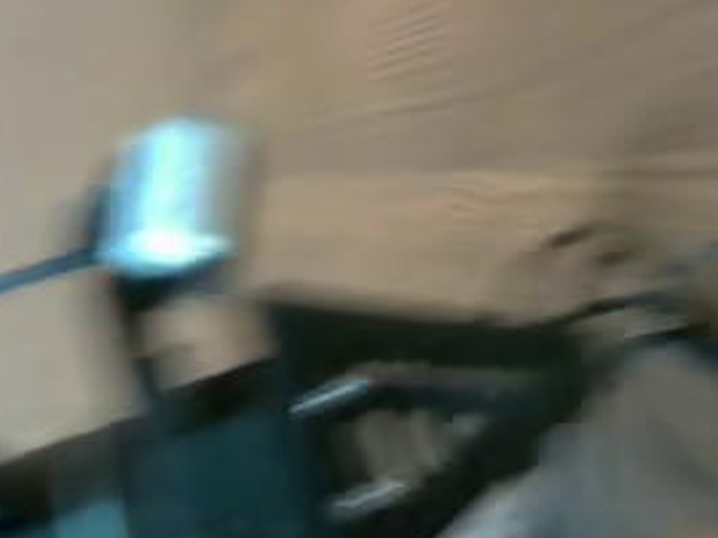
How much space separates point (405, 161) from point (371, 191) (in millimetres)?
47

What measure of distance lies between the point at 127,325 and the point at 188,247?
2.6cm

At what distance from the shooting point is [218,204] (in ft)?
0.765

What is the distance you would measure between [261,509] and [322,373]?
29mm

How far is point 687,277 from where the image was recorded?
0.317m

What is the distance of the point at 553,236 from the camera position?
0.389 m

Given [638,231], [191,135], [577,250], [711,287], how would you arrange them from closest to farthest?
[191,135] < [711,287] < [638,231] < [577,250]

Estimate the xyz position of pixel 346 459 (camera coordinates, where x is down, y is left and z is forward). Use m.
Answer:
(0.038, 0.002, 0.171)

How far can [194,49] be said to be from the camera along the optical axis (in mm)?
893

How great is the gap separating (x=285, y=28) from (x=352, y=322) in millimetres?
535

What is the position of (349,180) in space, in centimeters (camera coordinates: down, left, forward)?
(-5.8, 0.4, 57.9)

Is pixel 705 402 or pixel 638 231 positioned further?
pixel 638 231

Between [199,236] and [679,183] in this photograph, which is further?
[679,183]

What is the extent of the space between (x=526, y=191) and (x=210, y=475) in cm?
26.6

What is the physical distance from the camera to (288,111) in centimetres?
67.4

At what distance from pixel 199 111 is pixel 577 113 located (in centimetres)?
58.4

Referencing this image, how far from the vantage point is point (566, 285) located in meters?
0.381

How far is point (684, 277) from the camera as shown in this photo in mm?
318

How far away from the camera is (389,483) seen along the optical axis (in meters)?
0.172

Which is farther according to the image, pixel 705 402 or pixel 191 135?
pixel 705 402

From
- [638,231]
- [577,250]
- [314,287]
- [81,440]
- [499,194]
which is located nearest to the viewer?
[81,440]

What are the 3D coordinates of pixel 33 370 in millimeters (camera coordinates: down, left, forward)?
(97, 303, 848)

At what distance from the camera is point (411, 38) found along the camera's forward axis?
1.636 ft
